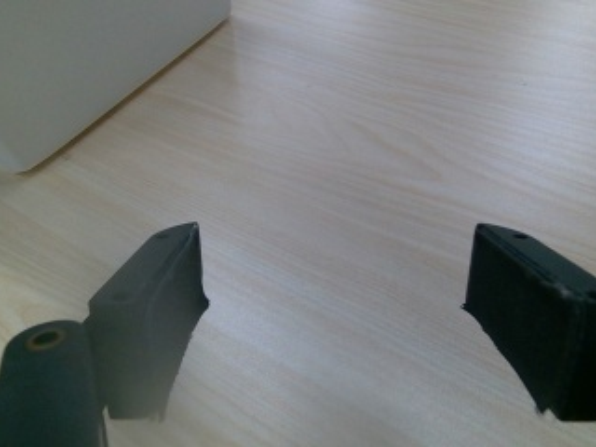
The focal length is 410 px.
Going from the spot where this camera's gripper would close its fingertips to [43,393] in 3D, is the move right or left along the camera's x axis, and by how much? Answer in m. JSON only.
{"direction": "left", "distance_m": 0.043}

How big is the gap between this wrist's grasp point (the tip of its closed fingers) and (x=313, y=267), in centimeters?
8.8

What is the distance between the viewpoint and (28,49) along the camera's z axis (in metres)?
0.205

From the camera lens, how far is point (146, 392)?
0.230 ft

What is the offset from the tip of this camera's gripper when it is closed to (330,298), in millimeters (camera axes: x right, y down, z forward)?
(6, 29, 77)

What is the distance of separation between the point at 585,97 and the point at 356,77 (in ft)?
0.500

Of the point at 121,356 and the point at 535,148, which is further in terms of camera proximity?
the point at 535,148

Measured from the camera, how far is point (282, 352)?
6.91 inches

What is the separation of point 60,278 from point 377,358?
15.5 cm

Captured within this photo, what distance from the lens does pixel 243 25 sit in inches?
12.98

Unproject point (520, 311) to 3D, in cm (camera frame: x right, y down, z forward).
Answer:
(4.4, 1.8, 8.0)

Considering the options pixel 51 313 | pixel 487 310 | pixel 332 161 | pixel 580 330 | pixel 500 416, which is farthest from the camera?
pixel 332 161

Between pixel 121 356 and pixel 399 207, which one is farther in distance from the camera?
pixel 399 207

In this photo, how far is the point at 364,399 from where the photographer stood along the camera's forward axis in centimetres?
16.4

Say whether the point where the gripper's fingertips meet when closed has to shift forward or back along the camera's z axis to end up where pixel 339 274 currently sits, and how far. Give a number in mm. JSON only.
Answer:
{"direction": "forward", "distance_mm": 84}

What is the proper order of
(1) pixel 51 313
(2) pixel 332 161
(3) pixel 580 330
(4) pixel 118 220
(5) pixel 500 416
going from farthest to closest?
(2) pixel 332 161 > (4) pixel 118 220 > (1) pixel 51 313 > (5) pixel 500 416 > (3) pixel 580 330

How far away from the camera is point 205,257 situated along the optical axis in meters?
0.204

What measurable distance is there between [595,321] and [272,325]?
0.444 feet

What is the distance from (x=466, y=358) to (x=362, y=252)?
67 millimetres

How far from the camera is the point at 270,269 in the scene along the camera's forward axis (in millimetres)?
199

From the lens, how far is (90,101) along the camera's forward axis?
247 mm

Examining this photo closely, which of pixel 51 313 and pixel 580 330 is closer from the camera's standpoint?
pixel 580 330

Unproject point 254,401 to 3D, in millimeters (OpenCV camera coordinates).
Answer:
(-18, 72, 164)

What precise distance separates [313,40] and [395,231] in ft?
0.604

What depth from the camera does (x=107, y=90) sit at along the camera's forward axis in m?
0.255

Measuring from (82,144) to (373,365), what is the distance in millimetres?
214

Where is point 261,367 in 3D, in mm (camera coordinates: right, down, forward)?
(-15, 61, 172)
